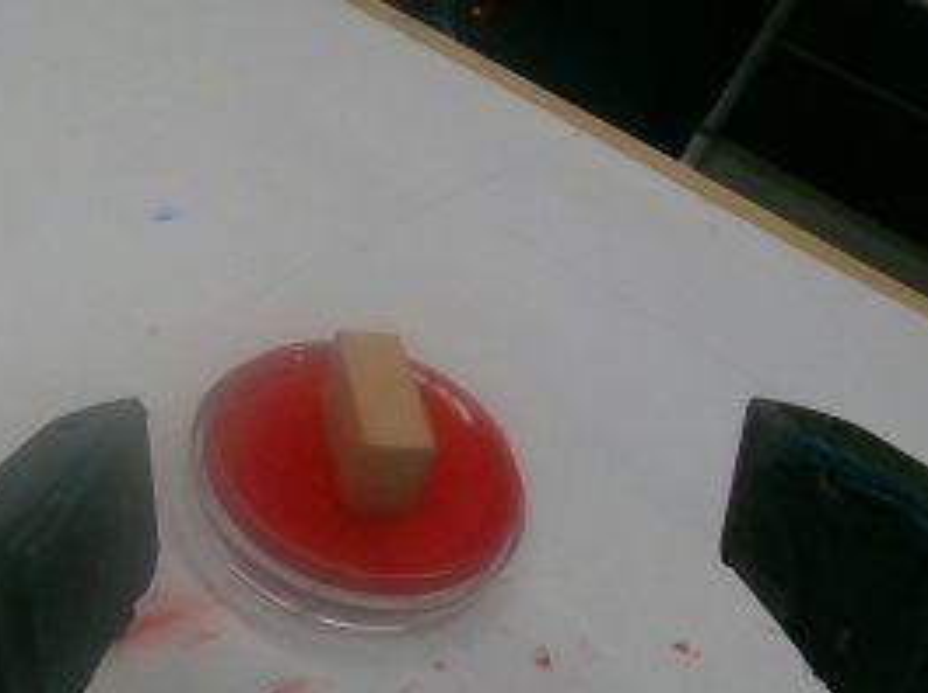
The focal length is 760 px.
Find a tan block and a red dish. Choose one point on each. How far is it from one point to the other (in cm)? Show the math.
Tan block: pixel (372, 421), depth ≈ 15.2 cm
Red dish: pixel (253, 460), depth ≈ 16.5 cm
Gap in the image plane ≈ 2.7 cm
Depth gap = 16.5 - 15.2 = 1.3 cm
Straight-line distance = sqrt(gap in the image plane^2 + depth gap^2) = sqrt(2.7^2 + 1.3^2) = 3.0 cm
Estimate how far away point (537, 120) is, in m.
0.414
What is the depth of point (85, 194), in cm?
24.4
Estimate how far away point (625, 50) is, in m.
1.616
